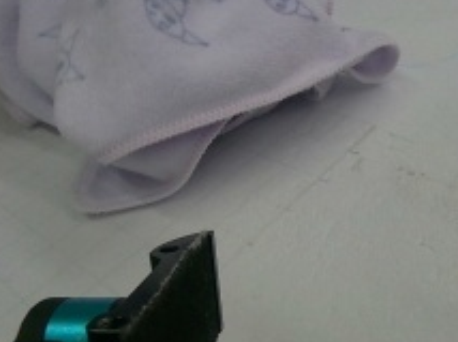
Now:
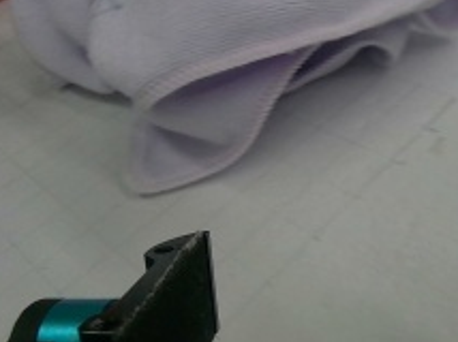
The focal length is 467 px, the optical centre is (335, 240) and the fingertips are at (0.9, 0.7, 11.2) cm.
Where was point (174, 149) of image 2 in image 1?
[125, 180]
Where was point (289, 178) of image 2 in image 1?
[228, 197]
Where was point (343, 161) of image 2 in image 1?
[276, 181]
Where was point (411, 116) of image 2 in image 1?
[338, 142]
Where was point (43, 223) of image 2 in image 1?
[10, 243]
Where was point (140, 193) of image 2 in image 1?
[97, 215]
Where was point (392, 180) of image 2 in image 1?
[318, 194]
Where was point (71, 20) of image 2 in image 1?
[39, 72]
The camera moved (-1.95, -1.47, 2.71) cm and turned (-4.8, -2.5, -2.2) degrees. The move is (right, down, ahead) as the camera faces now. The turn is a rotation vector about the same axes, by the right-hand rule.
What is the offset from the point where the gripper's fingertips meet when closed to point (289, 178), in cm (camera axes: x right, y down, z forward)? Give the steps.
Match in image 1: (228, 197)
Lens distortion: small
Without the rotation = (228, 197) rotated by (4.8, 2.5, 2.2) degrees = (251, 154)
Parallax in x = 251 − 289 = -38 px
Pixels from centre = 251 − 335 = -84 px
Depth = (focal length × move right − pixels from centre × move ahead) ÷ parallax = (467 × (-1.95) − (-84) × 2.71) ÷ (-38) = (-910.65 − (-227.64)) ÷ (-38) = -683.01 ÷ (-38) = 18.0 cm
Right of the camera = (x − centre x) × depth ÷ focal length = (289 − 335) × 18.0 ÷ 467 = -1.8 cm
Down from the camera = (y − centre y) × depth ÷ focal length = (178 − 240) × 18.0 ÷ 467 = -2.4 cm
Offset = (right, down, depth) − fingertips = (-1.8, -2.4, 18.0) − (0.9, 0.7, 11.2) = (-2.7, -3.1, 6.8) cm
Between the fingers? no
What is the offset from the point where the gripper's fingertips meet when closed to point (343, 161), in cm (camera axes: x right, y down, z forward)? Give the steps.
Match in image 1: (276, 181)
Lens distortion: small
Without the rotation = (276, 181) rotated by (4.8, 2.5, 2.2) degrees = (299, 139)
Parallax in x = 299 − 343 = -44 px
Pixels from centre = 299 − 335 = -36 px
Depth = (focal length × move right − pixels from centre × move ahead) ÷ parallax = (467 × (-1.95) − (-36) × 2.71) ÷ (-44) = (-910.65 − (-97.56)) ÷ (-44) = -813.09 ÷ (-44) = 18.5 cm
Right of the camera = (x − centre x) × depth ÷ focal length = (343 − 335) × 18.5 ÷ 467 = 0.3 cm
Down from the camera = (y − centre y) × depth ÷ focal length = (161 − 240) × 18.5 ÷ 467 = -3.1 cm
Offset = (right, down, depth) − fingertips = (0.3, -3.1, 18.5) − (0.9, 0.7, 11.2) = (-0.6, -3.8, 7.3) cm
Between the fingers? no
